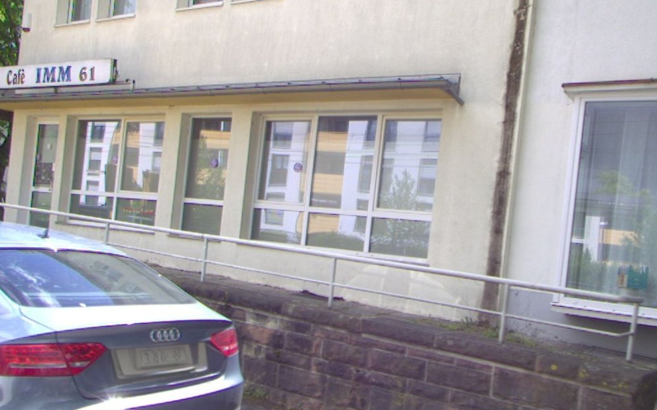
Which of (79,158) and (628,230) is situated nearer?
(628,230)

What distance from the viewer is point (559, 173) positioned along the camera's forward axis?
7787 millimetres

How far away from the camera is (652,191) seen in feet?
23.5

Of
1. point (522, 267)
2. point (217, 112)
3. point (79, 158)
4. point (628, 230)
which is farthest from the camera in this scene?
point (79, 158)

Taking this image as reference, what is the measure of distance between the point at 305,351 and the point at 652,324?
3.76 metres

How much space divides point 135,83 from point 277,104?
121 inches

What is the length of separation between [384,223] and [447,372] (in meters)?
4.76

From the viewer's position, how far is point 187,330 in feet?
12.0

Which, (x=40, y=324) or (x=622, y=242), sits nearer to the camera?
(x=40, y=324)

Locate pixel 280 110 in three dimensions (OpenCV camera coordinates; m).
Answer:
(-0.71, -1.37, 10.30)

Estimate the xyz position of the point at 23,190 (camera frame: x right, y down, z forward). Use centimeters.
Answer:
(-625, -25, 1417)

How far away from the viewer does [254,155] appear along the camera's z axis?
1067cm

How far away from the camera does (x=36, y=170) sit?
1418 centimetres

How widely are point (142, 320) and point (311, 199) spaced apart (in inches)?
258

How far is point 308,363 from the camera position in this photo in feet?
17.2

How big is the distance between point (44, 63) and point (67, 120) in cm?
144

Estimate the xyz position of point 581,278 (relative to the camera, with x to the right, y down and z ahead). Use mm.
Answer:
(3034, 844, 7570)

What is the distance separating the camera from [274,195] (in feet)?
34.3

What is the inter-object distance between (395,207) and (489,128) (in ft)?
5.70

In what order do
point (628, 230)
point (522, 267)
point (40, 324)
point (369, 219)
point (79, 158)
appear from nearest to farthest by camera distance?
point (40, 324), point (628, 230), point (522, 267), point (369, 219), point (79, 158)

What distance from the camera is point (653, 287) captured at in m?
7.02

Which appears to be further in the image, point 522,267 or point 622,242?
point 522,267

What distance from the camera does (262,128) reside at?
1076cm
